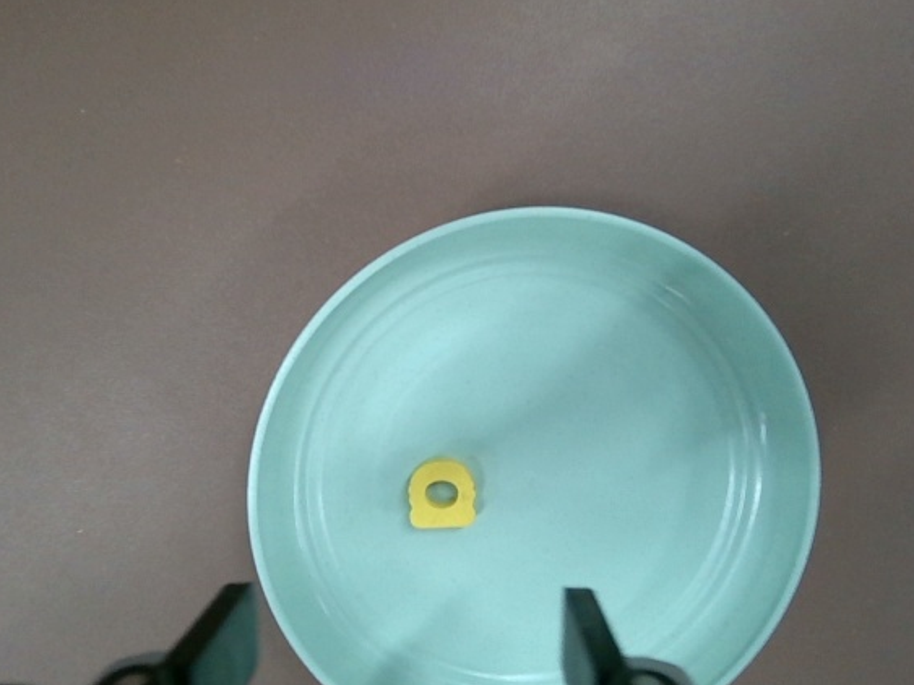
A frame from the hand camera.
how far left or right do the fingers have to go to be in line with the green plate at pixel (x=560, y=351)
Approximately 5.0 cm to the right.
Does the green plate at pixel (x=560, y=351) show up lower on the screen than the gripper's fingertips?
Nope.
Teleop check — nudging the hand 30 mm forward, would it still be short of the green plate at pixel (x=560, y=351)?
Yep
